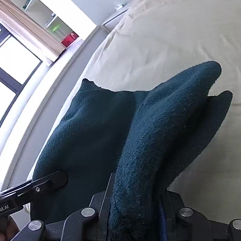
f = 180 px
<question>Depth of the sweater near x=157, y=133 from the viewer in cm? Digits only.</question>
<answer>9.8</answer>
<question>I'd like the distance from the camera to the surface at x=9, y=22. (in cm) Digits only.</question>
<answer>194.5</answer>
<question>Out of the surface at x=212, y=0 and the surface at x=184, y=119, which one is the farther away?</question>
<answer>surface at x=212, y=0</answer>
